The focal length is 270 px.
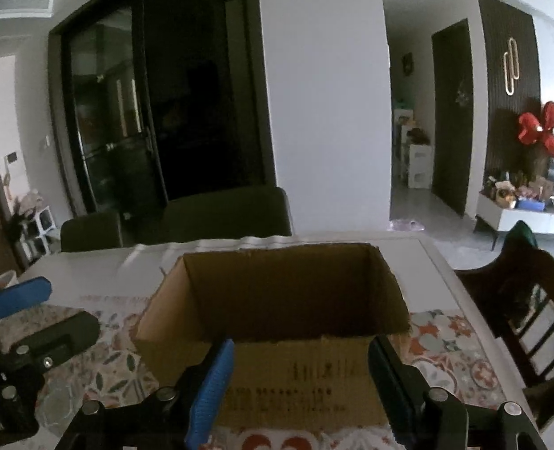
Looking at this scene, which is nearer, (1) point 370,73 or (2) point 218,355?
(2) point 218,355

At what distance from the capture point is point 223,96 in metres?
1.45

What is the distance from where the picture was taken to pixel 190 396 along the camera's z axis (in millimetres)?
71

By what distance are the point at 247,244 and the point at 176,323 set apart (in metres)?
0.40

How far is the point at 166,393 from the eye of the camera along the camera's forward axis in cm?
7.0

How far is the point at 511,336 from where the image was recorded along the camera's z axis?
38.8 centimetres

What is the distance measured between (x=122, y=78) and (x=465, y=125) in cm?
293.6

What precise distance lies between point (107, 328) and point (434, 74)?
3774mm

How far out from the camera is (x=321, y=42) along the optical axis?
1104mm

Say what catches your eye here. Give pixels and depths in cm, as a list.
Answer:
- box (298, 378): 18.9 cm

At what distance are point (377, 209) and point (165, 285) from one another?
4.399ft

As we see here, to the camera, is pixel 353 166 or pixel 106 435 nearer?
pixel 106 435

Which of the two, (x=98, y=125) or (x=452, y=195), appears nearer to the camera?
(x=98, y=125)

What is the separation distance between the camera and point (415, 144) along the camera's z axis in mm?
3181

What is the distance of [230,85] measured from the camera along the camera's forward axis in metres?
1.42

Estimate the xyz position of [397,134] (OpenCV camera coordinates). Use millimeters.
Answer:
(1625, -1315, 3426)

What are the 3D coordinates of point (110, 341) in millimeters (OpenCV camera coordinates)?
(-308, 196, 398)

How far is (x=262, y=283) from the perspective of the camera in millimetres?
327
